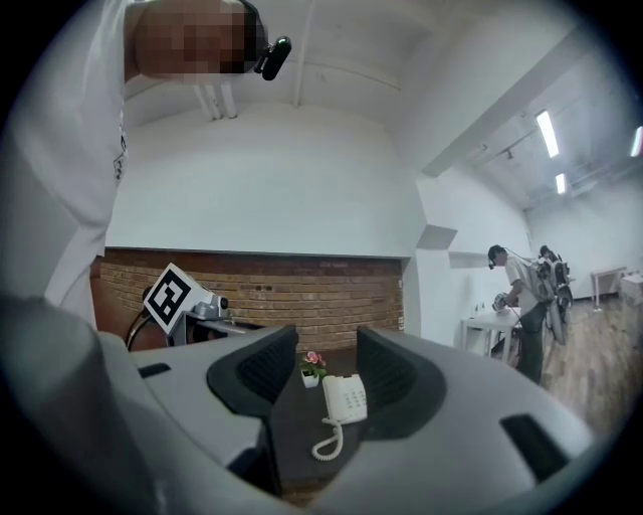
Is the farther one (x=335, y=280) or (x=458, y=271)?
(x=458, y=271)

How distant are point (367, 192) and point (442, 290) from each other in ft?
3.316

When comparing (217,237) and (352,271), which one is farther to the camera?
(352,271)

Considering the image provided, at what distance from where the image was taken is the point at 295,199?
3.304ft

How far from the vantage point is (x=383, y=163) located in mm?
1274

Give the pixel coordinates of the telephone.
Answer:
[344, 397]

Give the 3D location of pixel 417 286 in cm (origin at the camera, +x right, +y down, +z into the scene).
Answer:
(69.1, 25.5, 103.2)

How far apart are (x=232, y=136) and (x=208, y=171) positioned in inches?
16.68

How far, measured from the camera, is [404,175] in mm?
1146

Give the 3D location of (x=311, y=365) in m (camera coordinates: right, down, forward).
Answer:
(-0.061, 0.492, 0.569)

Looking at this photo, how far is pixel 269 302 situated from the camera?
96.3 cm

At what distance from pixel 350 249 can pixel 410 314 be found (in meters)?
0.719

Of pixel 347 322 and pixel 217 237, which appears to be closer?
pixel 217 237

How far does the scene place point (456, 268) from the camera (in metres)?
1.375

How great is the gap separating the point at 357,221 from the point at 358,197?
0.207m

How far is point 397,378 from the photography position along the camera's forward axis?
5.3cm

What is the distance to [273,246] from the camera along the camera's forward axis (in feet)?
2.992

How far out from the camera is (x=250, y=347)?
0.200 ft
